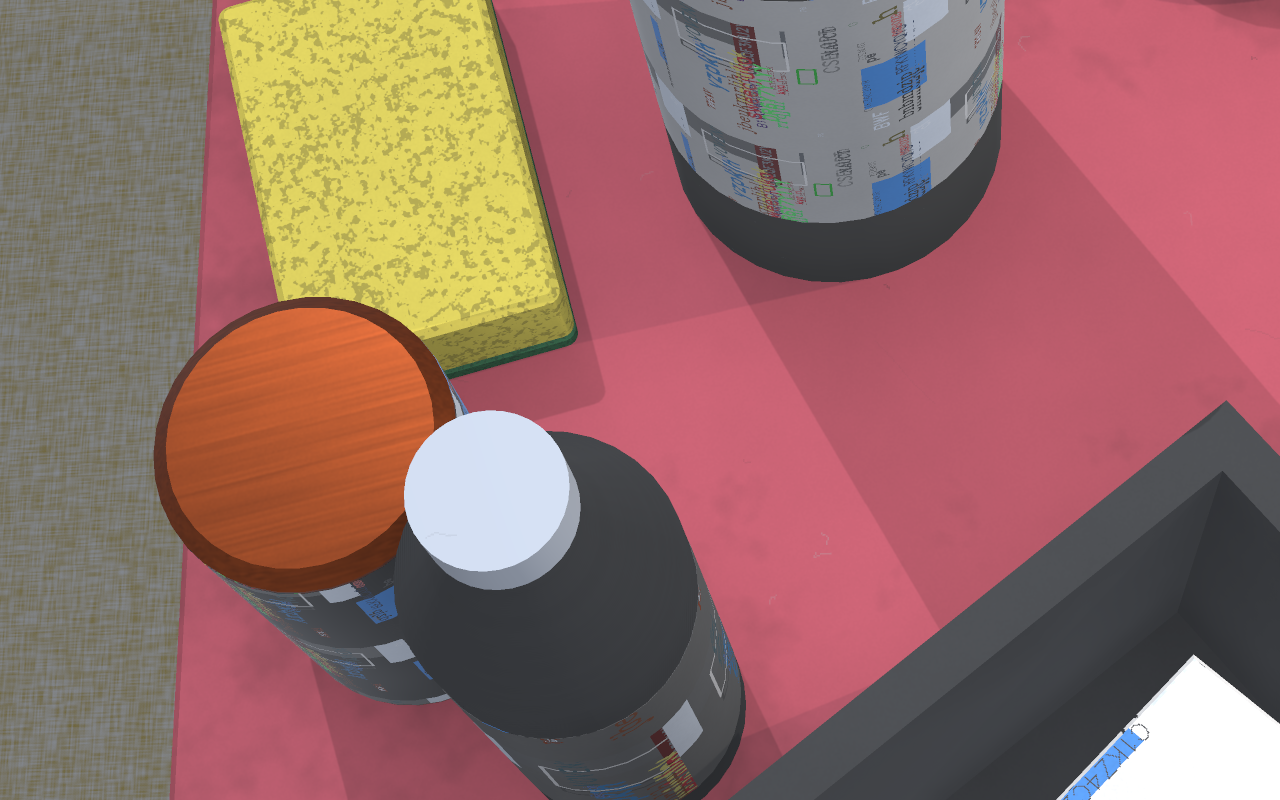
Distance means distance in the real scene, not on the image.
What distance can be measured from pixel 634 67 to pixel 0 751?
96.3cm

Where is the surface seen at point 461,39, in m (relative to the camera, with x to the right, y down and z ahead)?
(-0.047, -0.095, 0.643)

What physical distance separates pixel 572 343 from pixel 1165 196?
6.28 inches

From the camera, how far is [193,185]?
1607 millimetres

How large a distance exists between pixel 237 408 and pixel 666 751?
12.1 cm

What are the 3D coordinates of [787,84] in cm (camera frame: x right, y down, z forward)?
(3.2, -6.9, 53.5)

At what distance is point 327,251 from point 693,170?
9.6 centimetres

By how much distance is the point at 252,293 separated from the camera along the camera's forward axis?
26.16 inches

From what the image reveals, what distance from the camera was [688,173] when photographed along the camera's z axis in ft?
2.055

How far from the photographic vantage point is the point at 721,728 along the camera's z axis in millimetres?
574

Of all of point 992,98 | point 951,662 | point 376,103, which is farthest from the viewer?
point 376,103

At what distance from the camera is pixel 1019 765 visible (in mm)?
594

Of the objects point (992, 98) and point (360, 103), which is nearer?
point (992, 98)

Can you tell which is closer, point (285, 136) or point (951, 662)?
point (951, 662)

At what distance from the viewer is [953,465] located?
0.624 m

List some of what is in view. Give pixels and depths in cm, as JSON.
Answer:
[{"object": "sponge", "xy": [399, 170], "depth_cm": 63.3}, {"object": "can", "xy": [308, 476], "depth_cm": 51.4}]

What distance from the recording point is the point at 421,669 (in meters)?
0.585

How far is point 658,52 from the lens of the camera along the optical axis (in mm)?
560
